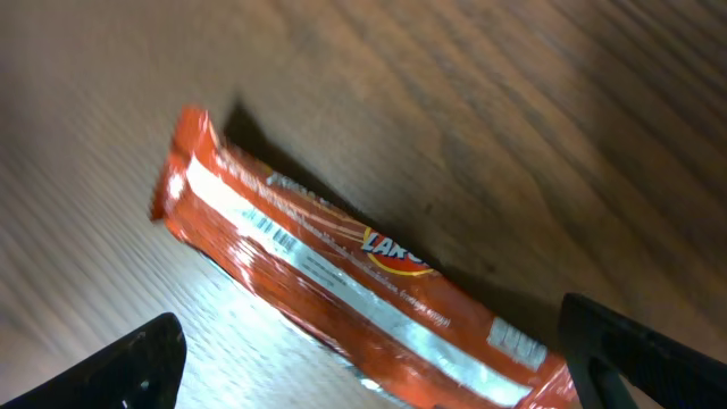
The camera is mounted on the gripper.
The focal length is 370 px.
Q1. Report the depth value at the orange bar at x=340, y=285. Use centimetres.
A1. The depth is 13.5 centimetres.

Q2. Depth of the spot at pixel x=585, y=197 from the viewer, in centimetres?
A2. The camera is 14.2 centimetres from the spot at pixel x=585, y=197.

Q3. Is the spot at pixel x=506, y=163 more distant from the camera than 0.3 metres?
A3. nope

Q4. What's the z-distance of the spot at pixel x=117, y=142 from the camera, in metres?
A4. Its depth is about 0.167 metres.

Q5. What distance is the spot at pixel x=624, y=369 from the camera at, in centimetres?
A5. The camera is 6.8 centimetres from the spot at pixel x=624, y=369.

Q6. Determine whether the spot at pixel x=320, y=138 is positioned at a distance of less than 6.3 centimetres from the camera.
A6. nope

